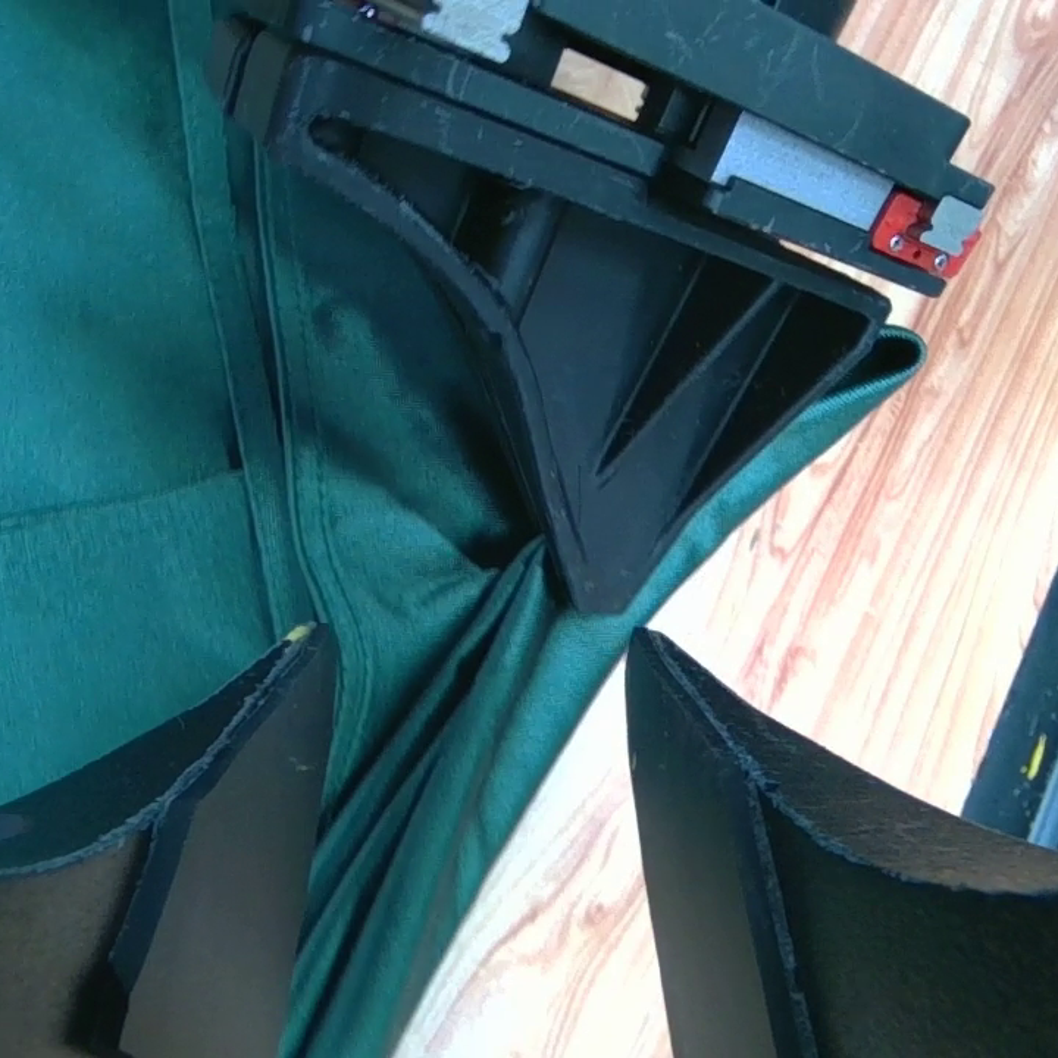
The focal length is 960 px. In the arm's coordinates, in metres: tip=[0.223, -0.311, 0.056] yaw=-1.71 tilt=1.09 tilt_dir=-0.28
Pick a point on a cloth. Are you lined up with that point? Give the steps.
Cloth: at (9, 416)
Where the gripper would land if lowered vertically: (425, 673)
Error right in the image ≈ -0.081 m
Error up in the image ≈ 0.046 m
Image right, in the arm's axes = (cos(yaw), sin(yaw)) = (cos(-1.71), sin(-1.71)) = (-0.139, -0.990)
Image up, in the arm's axes = (-sin(yaw), cos(yaw)) = (0.990, -0.139)
Move = error right × image right + error up × image up = -0.081 × (-0.139, -0.990) + 0.046 × (0.990, -0.139) = (0.057, 0.074) m
New position = tip + move = (0.223, -0.311) + (0.057, 0.074) = (0.280, -0.237) m
Distance to move = √(0.057² + 0.074²) = 0.093 m
Lined up (within 0.02 m)? 0.093 ≥ 0.02, so no
